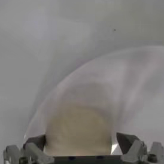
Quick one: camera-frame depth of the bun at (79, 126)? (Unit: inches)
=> 8.8 in.
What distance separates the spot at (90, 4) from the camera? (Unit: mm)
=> 278 mm.
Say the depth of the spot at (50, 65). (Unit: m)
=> 0.268 m.
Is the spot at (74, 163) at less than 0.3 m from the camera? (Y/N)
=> Y.
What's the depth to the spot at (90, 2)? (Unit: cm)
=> 27.8 cm.
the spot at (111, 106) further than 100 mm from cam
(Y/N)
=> Y.
